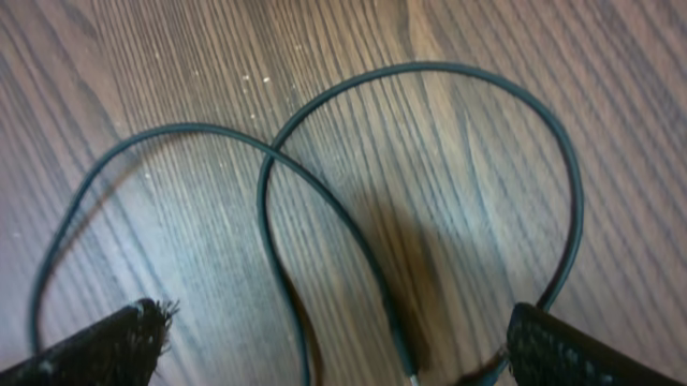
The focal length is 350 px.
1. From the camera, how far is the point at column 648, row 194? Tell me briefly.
It's roughly 155 millimetres from the lens.
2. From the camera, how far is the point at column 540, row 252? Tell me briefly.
It's roughly 160 millimetres from the lens.
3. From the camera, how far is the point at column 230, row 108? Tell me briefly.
It's roughly 178 millimetres from the lens.
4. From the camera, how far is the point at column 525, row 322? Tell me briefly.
It's roughly 88 millimetres from the lens.
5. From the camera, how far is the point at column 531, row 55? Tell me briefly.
It's roughly 162 millimetres from the lens.
